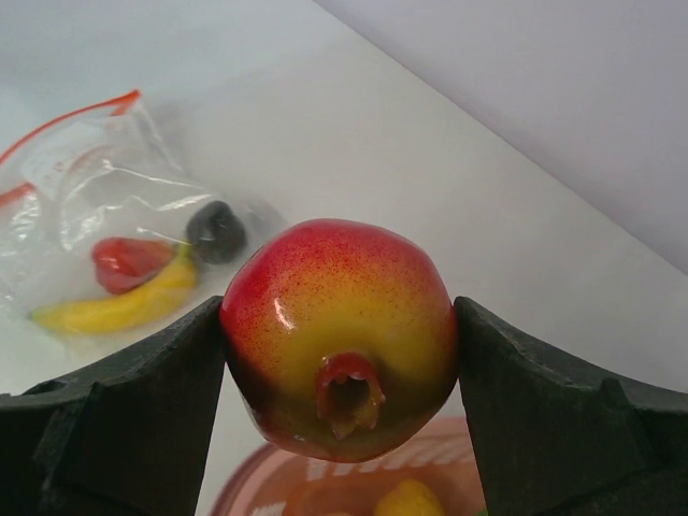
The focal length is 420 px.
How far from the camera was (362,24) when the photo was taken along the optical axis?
0.679 meters

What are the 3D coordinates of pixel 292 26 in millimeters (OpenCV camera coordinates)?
(-89, -378, 681)

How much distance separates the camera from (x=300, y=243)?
115 millimetres

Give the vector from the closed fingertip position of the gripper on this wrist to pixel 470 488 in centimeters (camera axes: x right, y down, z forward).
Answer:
(11.1, 18.7, 21.9)

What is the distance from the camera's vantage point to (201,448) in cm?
11.1

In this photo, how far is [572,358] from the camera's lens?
9.1cm

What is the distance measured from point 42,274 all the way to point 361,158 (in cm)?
38.9

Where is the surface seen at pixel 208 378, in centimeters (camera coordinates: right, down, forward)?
(-3.9, 3.4, 11.6)

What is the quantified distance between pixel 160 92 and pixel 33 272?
0.956 ft

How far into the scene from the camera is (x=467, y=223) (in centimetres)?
52.3

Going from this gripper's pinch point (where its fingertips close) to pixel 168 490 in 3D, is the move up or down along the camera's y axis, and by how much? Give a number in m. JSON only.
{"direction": "down", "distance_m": 0.034}

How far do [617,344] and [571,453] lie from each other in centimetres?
47.9

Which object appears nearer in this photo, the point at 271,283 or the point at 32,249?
the point at 271,283

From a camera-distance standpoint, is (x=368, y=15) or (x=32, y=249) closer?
(x=32, y=249)

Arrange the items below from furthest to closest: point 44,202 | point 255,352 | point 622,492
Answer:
point 44,202 > point 255,352 > point 622,492

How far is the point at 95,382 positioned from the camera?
0.243 feet

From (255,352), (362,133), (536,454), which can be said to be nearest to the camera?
(536,454)

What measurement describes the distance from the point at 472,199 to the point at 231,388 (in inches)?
14.45

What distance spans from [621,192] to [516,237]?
151mm

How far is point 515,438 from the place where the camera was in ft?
0.302

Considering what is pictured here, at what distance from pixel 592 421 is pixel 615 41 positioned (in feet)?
1.706

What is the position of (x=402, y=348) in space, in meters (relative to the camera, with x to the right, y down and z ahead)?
(0.014, 0.023, 0.107)

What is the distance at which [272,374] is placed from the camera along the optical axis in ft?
0.349

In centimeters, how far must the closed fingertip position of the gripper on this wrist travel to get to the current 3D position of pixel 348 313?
4.5

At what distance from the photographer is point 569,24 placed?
464 mm

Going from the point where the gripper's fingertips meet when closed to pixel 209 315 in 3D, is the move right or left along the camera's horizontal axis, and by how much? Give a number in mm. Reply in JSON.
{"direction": "left", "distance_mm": 38}

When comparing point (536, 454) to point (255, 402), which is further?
point (255, 402)
